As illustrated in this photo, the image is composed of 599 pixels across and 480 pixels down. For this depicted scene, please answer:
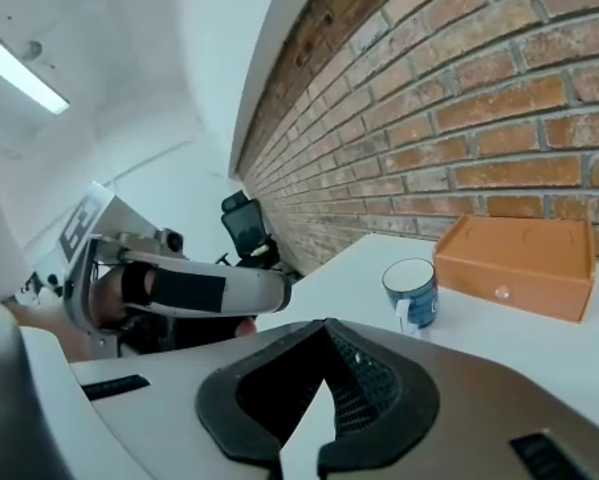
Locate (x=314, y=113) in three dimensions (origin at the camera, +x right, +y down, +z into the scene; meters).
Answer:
(0.044, -0.419, 0.587)

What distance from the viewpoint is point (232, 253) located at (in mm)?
2794

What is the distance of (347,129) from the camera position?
0.501 meters

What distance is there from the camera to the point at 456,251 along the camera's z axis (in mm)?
267

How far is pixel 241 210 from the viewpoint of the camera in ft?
7.034

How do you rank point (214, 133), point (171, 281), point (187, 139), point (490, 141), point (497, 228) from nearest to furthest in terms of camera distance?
1. point (171, 281)
2. point (490, 141)
3. point (497, 228)
4. point (214, 133)
5. point (187, 139)

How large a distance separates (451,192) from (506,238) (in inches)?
5.88

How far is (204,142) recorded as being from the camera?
248.5cm

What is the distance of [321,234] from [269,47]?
0.844 meters

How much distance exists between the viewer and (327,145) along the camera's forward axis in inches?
24.31

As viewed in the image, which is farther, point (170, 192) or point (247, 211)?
point (170, 192)

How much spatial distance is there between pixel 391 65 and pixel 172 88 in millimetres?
3309

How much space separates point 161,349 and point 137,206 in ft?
10.000

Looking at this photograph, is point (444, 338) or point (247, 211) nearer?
point (444, 338)

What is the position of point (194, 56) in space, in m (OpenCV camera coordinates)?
(-0.880, -1.410, 1.133)

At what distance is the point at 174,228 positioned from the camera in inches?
99.39

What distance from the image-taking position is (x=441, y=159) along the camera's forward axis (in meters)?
0.315

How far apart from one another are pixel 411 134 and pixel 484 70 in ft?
0.623

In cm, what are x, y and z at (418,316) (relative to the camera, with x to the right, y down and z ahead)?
(16.5, 11.2, 24.8)

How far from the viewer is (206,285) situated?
0.343 feet

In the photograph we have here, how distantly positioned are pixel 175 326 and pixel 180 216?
2.844 metres

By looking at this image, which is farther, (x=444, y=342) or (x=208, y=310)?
(x=444, y=342)

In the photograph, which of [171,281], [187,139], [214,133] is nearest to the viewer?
[171,281]
